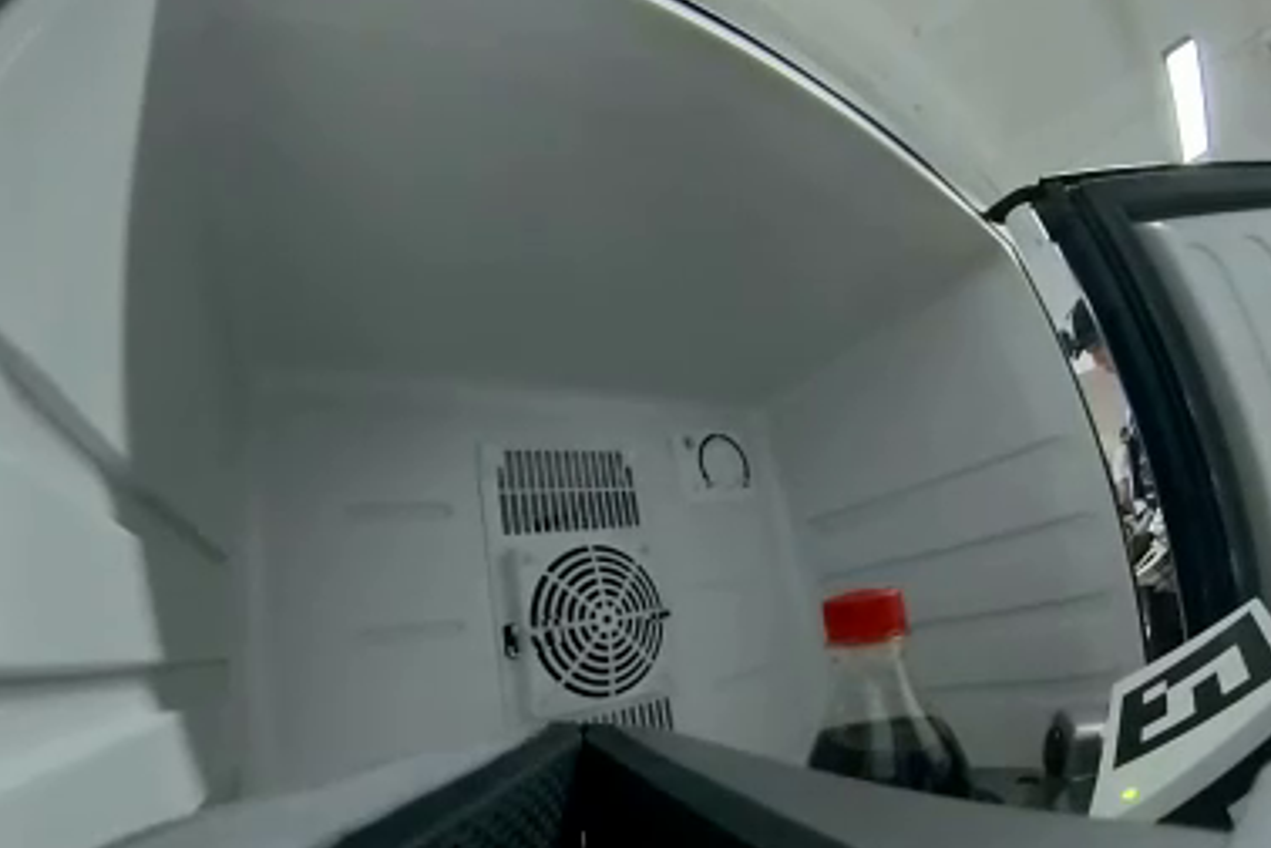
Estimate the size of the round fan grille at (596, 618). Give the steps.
Real span ≈ 8.0 cm
Opposite edges: (596, 546), (596, 698)
Span in pixels = 698 − 546 = 152 px
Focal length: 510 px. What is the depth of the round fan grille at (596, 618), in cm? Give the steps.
Distance from the camera = focal length × real span ÷ span in pixels = 510 × 8.0 ÷ 152 = 26.8 cm
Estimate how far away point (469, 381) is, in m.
0.265
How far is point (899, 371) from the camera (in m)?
0.269
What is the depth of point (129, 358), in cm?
8.5
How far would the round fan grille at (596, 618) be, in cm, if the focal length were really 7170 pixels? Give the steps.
Distance from the camera = focal length × real span ÷ span in pixels = 7170 × 8.0 ÷ 152 = 377.4 cm
